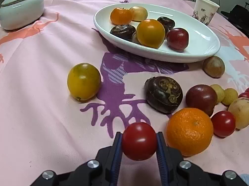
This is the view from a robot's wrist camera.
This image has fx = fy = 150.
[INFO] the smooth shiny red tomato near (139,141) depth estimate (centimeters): 10
